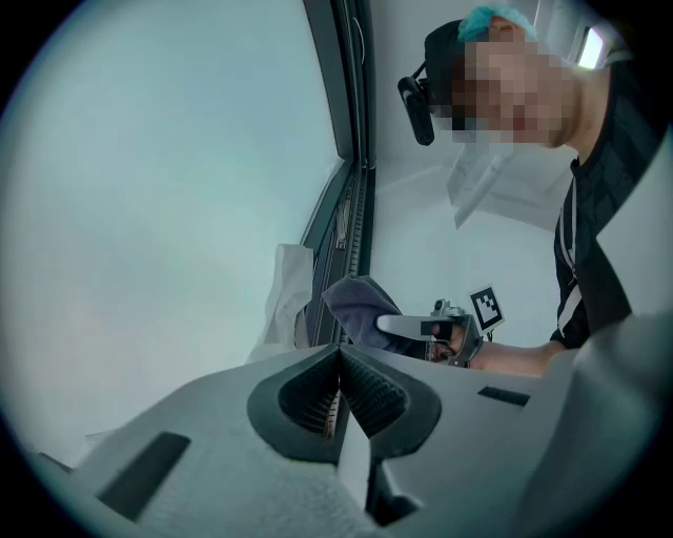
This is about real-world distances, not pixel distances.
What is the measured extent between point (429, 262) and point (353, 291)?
280 mm

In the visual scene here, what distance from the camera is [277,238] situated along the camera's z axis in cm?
29.6

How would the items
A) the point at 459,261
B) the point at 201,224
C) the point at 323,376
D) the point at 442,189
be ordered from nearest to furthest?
the point at 323,376, the point at 201,224, the point at 459,261, the point at 442,189

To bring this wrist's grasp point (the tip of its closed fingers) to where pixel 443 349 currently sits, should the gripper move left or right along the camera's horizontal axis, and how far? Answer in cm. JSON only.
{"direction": "right", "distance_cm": 15.0}

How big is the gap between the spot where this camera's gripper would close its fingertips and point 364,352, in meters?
0.023

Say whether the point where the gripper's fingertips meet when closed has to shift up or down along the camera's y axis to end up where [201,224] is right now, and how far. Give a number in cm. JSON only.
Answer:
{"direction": "up", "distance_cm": 10.3}

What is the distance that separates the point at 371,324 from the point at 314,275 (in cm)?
21.7

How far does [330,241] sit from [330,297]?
0.231 metres

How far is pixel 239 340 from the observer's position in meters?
0.243

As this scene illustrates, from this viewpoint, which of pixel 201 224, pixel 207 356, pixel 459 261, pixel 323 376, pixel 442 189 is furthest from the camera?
pixel 442 189

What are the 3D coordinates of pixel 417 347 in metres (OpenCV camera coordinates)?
(0.123, 0.121, 0.209)

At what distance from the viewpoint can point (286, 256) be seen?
0.311m

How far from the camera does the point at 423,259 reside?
387mm

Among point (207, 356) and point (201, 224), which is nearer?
point (201, 224)

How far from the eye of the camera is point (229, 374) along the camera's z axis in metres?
0.061

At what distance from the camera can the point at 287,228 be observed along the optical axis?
32.1cm

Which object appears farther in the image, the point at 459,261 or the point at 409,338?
the point at 459,261

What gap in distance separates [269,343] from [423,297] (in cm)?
35.6

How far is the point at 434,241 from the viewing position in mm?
397

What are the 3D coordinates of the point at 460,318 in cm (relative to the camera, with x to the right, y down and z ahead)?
(16.9, 7.1, 17.9)

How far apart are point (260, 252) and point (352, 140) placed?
418 millimetres

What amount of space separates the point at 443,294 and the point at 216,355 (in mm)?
483

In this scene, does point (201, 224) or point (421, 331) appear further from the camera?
point (421, 331)

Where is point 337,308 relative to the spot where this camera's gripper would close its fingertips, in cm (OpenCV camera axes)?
(-0.7, 0.5, 10.9)

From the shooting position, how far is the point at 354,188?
445mm

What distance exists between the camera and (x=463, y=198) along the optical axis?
0.423 metres

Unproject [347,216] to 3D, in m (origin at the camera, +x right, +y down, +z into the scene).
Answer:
(0.030, -0.136, 0.419)
